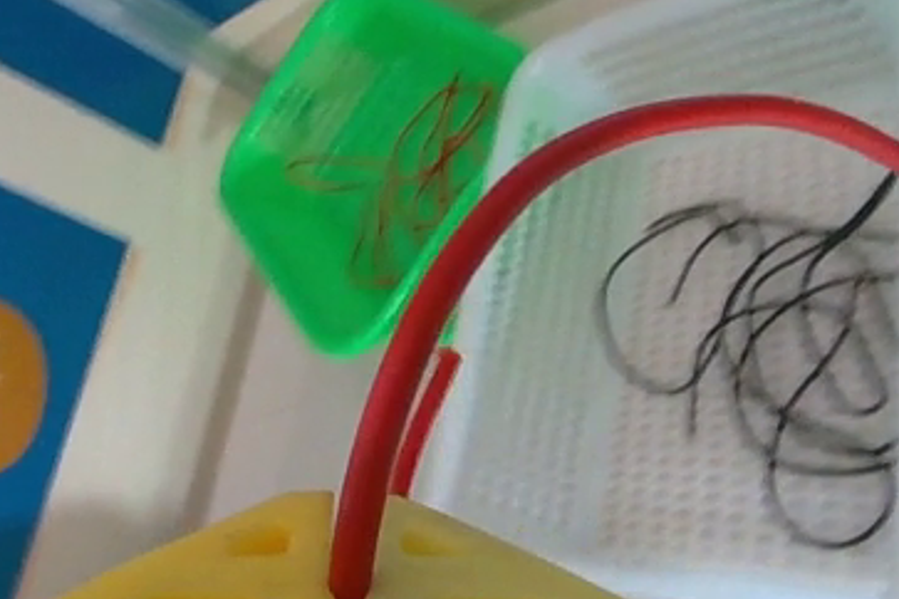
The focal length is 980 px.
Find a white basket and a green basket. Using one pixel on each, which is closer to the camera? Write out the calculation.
White basket: at (555, 456), depth ≈ 58.1 cm
Green basket: at (352, 169), depth ≈ 95.4 cm
Comparison: 58.1 < 95.4
Answer: white basket
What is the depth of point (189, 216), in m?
1.042
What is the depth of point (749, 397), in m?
0.530
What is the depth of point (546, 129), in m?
0.639
